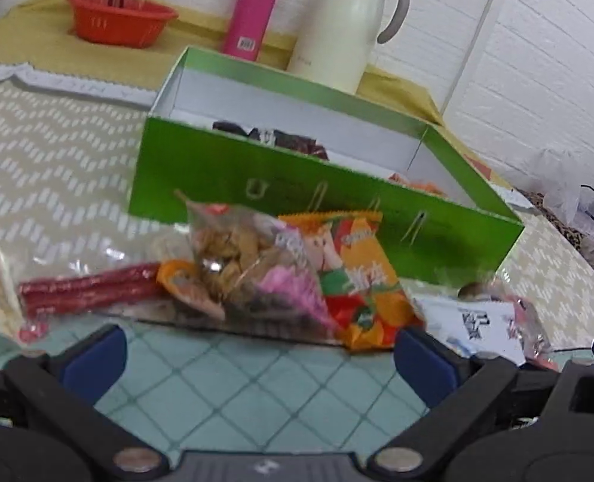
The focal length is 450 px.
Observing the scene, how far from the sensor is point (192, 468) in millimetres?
58

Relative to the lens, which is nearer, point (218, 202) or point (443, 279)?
point (218, 202)

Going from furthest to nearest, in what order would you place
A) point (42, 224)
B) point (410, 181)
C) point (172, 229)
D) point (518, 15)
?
point (518, 15), point (410, 181), point (172, 229), point (42, 224)

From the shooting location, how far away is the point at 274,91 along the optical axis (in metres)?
0.435

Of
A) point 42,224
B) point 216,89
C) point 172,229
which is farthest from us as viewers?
point 216,89

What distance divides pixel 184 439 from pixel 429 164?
390mm

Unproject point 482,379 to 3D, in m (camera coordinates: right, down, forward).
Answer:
(0.040, 0.030, 0.087)

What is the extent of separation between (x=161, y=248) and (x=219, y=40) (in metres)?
0.624

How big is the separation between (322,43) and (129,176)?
51.4 centimetres

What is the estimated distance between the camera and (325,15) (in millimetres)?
681

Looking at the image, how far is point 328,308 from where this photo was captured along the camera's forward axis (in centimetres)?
25.0

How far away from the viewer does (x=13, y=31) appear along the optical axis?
508 mm

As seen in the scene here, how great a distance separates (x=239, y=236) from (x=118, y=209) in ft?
0.353

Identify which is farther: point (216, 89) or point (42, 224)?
point (216, 89)

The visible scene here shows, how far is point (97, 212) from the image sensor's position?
0.849 feet

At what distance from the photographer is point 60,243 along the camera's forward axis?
0.225 m

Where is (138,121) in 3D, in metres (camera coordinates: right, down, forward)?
(-0.146, -0.110, 0.384)

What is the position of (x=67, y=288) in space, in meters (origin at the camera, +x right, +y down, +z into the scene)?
(-0.108, 0.024, 0.190)

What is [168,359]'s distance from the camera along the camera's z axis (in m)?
0.194

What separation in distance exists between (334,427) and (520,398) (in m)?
0.125

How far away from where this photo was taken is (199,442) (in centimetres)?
16.6

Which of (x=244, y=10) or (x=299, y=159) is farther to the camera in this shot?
(x=244, y=10)

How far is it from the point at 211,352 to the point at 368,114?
1.113 ft
